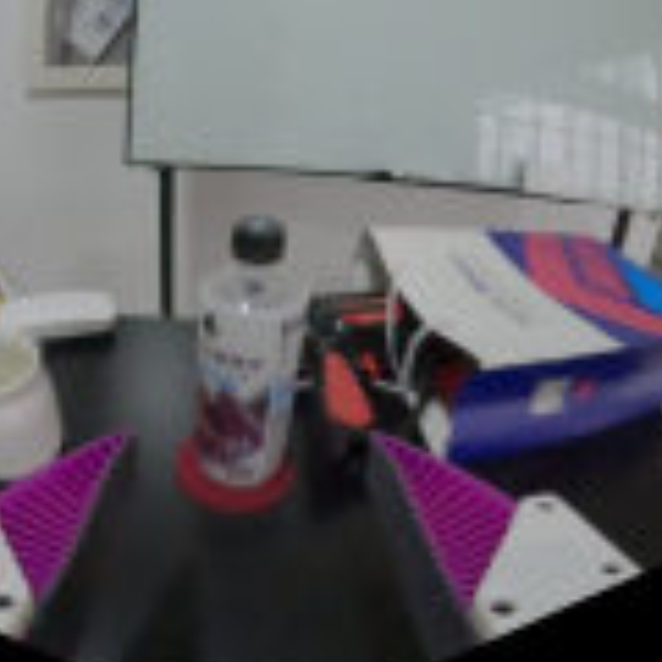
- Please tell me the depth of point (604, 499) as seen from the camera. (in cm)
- 36.1 centimeters
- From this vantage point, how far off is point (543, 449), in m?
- 0.417 meters
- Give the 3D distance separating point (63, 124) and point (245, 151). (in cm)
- 63.8 centimeters
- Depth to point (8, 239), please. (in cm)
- 110.5 centimeters
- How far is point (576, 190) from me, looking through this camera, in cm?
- 85.8 centimeters
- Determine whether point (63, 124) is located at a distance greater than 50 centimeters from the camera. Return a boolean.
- True
